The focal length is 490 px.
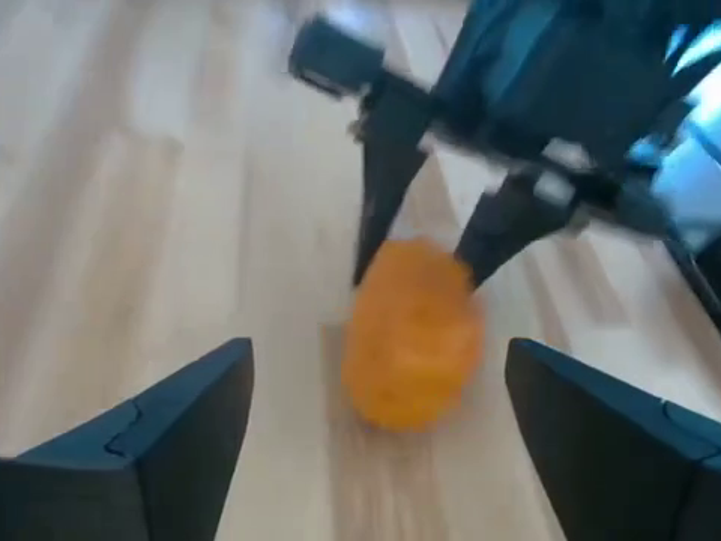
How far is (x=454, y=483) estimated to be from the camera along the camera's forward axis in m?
0.20

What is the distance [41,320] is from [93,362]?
0.117ft

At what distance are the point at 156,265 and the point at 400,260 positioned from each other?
0.417ft

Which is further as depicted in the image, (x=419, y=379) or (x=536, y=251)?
(x=536, y=251)

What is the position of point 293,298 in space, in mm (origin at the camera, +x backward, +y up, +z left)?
(-250, -14, 35)

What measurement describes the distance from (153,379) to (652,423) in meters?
0.20

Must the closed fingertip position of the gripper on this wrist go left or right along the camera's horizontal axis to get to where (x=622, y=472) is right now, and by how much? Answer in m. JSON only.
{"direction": "right", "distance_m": 0.031}

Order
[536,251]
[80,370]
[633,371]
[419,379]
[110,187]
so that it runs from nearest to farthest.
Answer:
[419,379]
[80,370]
[633,371]
[110,187]
[536,251]

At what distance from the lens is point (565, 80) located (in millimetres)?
154

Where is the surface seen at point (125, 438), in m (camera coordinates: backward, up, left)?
(-0.060, -0.021, 0.030)

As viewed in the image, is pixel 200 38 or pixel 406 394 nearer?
pixel 406 394

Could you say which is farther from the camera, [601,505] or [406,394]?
[406,394]

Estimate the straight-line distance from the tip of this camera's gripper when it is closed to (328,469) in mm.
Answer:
111

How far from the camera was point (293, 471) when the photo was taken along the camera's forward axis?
197 millimetres

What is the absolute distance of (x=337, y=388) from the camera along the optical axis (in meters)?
0.22

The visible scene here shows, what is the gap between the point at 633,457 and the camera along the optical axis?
69mm

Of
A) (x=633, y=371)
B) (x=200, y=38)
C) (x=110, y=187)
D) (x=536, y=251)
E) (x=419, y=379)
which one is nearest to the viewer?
(x=419, y=379)

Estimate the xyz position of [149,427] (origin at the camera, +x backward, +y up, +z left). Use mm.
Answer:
(-63, -21, 28)

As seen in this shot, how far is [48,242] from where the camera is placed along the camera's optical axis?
24.6 centimetres

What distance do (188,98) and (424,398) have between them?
0.894 ft

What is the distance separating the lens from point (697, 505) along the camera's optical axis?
5.8cm

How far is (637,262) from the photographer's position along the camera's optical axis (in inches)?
12.11

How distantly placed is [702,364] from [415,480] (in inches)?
6.95

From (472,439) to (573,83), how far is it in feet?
0.49

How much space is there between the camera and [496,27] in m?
0.18

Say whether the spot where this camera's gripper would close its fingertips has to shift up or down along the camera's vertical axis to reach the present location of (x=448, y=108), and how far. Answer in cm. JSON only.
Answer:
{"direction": "up", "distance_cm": 8.5}

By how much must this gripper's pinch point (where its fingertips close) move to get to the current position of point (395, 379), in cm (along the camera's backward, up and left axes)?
(-7.1, -2.0, -0.7)
